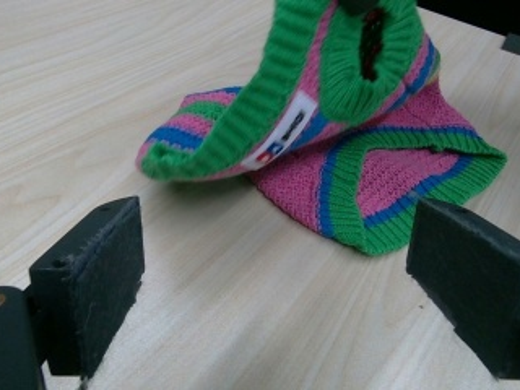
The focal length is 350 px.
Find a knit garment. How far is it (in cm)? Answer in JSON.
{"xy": [346, 62], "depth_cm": 15.9}
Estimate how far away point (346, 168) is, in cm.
21.2
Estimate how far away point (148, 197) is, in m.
0.196
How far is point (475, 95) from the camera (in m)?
0.299
